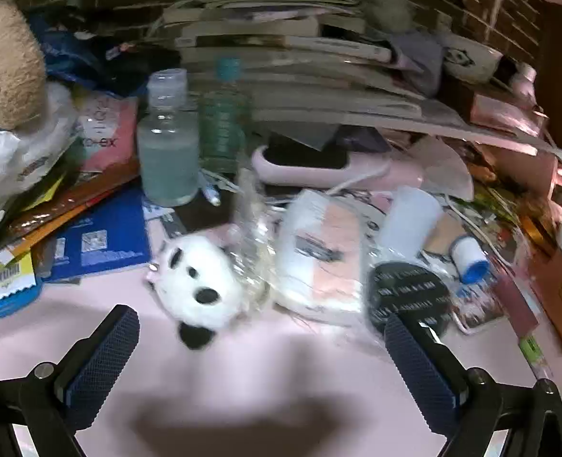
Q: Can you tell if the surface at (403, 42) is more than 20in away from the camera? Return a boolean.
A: false
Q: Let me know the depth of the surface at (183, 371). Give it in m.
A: Depth: 0.135m.
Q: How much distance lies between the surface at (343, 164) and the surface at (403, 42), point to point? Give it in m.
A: Around 0.206m, point to point.
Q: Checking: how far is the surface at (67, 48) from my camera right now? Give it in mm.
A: It's 150mm away.
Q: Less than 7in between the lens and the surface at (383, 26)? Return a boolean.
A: false
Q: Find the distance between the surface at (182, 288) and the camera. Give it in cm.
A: It's about 14.5cm away.
